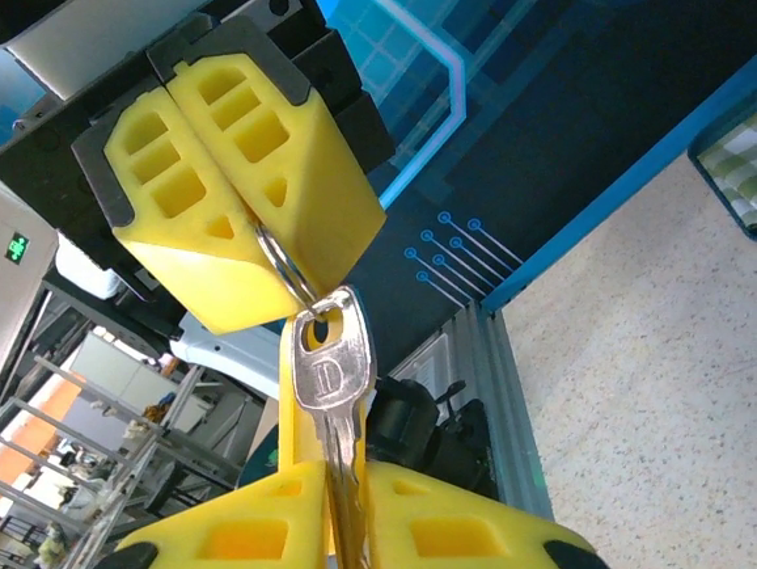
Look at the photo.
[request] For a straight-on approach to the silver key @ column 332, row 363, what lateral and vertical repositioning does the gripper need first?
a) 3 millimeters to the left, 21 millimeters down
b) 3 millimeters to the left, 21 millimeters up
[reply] b
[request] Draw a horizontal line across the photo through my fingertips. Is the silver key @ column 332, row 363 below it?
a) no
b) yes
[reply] a
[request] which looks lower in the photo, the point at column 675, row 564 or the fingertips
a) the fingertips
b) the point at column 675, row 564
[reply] b
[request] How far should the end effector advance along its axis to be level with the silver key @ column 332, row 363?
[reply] 9 millimeters
